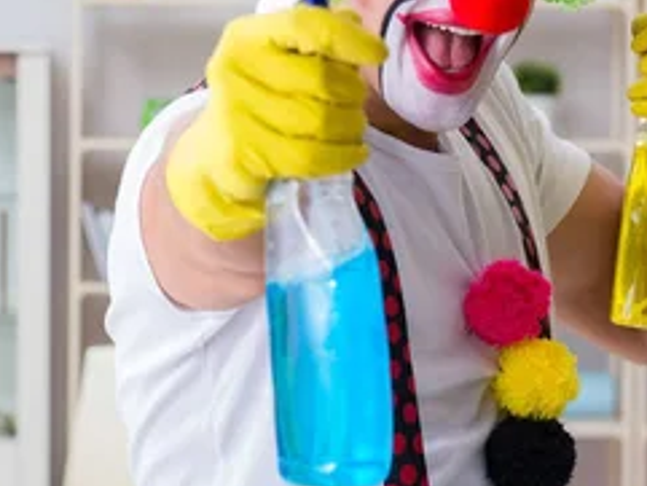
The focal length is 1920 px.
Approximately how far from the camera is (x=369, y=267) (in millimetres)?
1161

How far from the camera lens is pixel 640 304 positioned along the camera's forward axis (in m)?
1.56

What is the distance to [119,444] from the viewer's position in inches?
144

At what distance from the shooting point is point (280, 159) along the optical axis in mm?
1060

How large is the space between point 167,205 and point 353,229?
0.43 ft

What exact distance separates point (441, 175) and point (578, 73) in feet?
13.1

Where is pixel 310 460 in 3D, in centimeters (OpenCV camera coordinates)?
(-1, 13, 116)

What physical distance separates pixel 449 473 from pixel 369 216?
0.20 m

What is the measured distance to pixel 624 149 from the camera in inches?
203

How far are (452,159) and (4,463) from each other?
12.3 feet

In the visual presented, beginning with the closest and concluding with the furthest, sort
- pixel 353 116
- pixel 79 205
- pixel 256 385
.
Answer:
pixel 353 116 → pixel 256 385 → pixel 79 205

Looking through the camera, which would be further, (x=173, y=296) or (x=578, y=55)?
(x=578, y=55)

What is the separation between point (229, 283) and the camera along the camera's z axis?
122 cm

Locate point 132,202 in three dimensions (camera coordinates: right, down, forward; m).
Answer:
(-0.13, -0.03, 1.29)

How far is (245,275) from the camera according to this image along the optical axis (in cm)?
121

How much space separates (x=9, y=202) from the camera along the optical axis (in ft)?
16.5

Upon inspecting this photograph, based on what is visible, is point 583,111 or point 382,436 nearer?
point 382,436

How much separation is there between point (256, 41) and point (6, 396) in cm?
408

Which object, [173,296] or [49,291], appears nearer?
[173,296]

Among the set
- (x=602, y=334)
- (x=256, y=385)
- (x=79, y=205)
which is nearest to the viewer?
(x=256, y=385)

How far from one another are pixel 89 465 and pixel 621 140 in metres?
2.03

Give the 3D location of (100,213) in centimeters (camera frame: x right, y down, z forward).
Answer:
(-60, -8, 511)

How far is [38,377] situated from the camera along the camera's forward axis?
4986mm
